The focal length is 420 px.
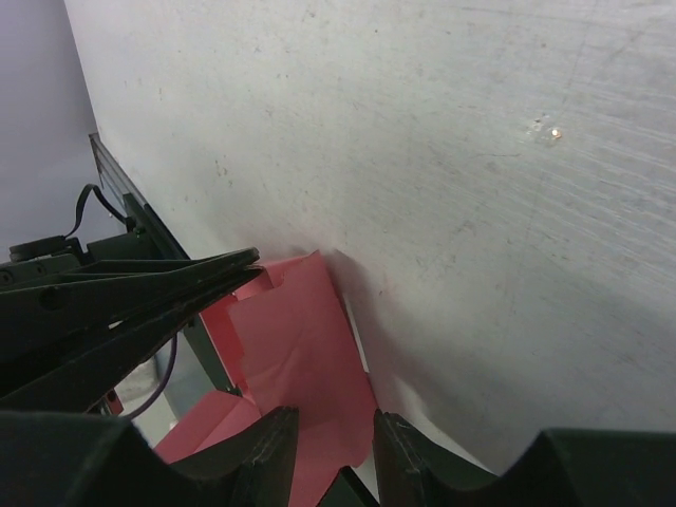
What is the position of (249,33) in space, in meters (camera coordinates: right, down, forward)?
(-0.033, -0.084, 0.158)

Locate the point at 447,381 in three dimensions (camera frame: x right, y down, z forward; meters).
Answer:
(0.036, 0.042, 0.136)

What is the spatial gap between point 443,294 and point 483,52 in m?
0.065

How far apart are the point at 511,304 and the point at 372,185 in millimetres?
55

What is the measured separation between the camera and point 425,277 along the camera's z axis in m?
0.127

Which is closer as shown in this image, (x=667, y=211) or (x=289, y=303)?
(x=667, y=211)

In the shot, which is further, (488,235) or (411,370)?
(411,370)

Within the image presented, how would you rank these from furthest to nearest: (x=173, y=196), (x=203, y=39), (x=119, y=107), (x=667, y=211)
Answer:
(x=119, y=107), (x=173, y=196), (x=203, y=39), (x=667, y=211)

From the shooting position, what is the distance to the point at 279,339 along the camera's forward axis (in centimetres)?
14.8

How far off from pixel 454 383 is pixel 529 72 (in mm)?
93

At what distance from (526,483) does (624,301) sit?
0.057 m

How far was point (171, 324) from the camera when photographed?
0.156 m

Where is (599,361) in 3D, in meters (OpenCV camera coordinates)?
(0.058, 0.024, 0.090)

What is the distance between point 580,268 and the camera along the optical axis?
0.285ft

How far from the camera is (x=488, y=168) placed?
0.096 m

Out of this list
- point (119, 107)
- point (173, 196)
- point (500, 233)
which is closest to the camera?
point (500, 233)

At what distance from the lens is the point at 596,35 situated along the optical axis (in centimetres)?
7.0

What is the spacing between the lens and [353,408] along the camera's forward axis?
0.161 metres

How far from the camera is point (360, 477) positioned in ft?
0.744

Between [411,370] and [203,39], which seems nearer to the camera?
[411,370]

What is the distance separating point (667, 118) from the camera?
2.63 inches

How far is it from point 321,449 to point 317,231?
83 millimetres
